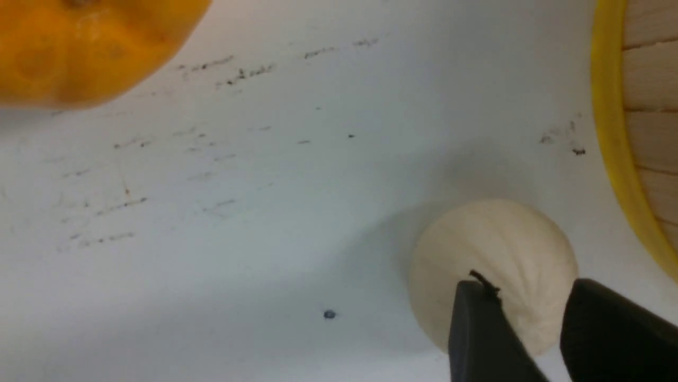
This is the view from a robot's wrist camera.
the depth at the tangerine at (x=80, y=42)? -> It's 100 mm away.
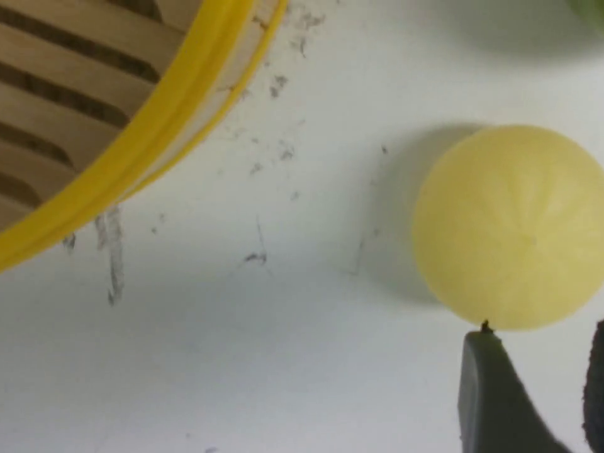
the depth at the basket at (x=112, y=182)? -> It's 118 mm away.
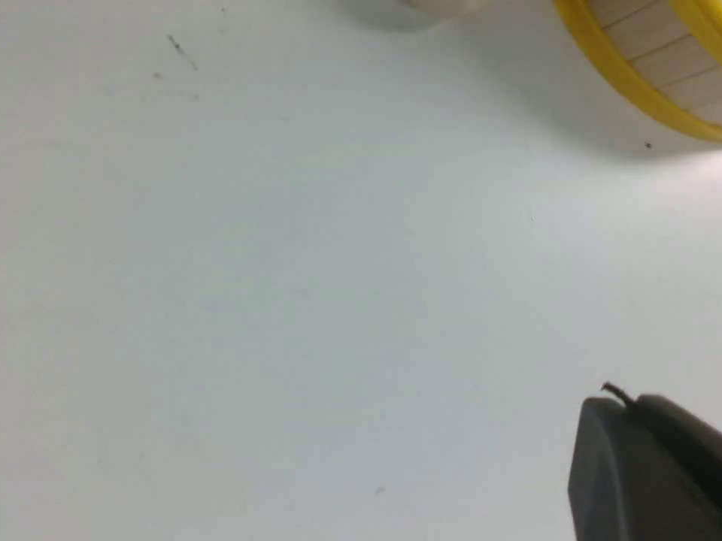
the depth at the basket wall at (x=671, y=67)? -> It's 296 mm away.
